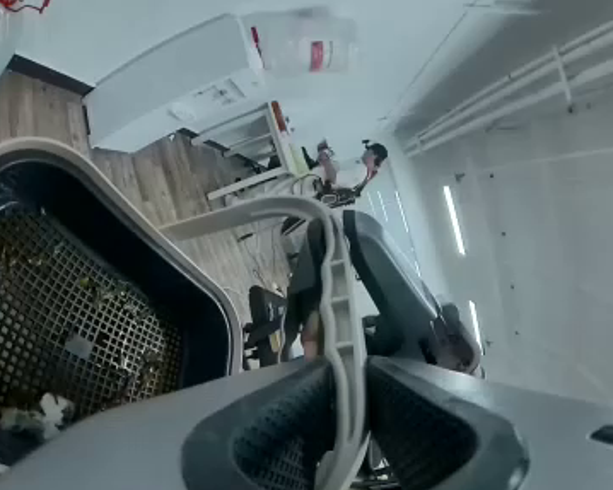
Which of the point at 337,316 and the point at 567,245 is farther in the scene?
the point at 567,245

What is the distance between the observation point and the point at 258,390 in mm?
80

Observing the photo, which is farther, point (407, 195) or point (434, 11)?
point (407, 195)

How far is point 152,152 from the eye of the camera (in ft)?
4.999

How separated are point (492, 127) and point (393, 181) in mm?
1852

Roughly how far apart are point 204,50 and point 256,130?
149.3 centimetres

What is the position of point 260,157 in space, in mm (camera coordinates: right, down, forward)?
(-642, -1179, 3404)

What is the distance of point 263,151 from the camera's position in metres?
3.132

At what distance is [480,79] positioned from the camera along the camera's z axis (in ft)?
6.402

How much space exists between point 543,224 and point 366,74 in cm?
248.9

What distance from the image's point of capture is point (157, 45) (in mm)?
856

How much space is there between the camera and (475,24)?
1096mm

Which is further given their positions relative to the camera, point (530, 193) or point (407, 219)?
point (407, 219)

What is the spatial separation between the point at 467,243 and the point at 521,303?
1283 mm

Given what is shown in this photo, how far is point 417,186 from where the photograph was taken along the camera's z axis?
13.398ft

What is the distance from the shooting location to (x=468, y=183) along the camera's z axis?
3.238m

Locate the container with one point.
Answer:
(50, 313)

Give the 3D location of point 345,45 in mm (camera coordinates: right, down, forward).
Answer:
(148, -872, 938)

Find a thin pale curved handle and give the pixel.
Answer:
(326, 299)
